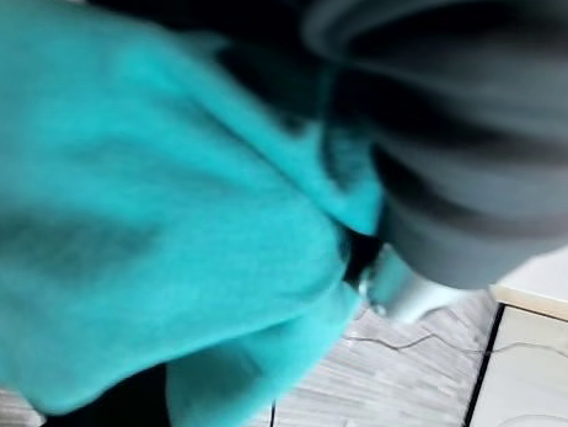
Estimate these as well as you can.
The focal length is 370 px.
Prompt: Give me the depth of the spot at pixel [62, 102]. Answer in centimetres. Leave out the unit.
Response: 8.1

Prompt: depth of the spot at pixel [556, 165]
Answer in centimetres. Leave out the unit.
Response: 6.5

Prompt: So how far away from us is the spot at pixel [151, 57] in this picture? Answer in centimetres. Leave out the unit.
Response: 7.8

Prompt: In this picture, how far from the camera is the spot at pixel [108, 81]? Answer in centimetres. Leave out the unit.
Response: 7.9

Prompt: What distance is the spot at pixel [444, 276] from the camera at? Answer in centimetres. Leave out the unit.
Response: 9.2

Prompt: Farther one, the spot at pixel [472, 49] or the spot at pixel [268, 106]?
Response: spot at pixel [268, 106]

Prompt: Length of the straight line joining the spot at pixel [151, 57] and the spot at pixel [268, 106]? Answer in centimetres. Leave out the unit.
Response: 2.6

